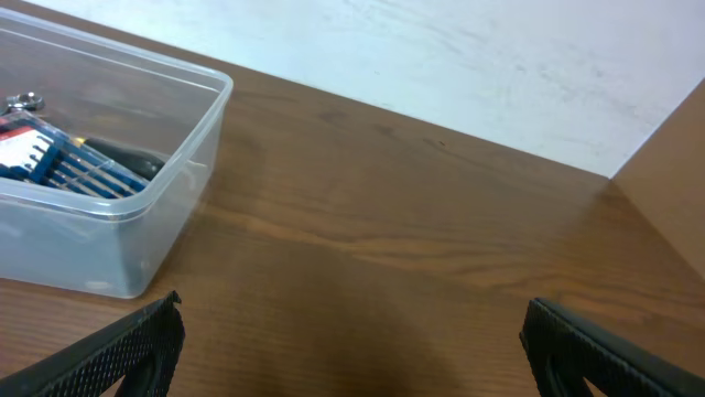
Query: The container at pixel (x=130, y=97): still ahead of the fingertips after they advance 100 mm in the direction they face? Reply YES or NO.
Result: YES
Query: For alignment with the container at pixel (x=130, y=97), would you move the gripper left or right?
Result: left
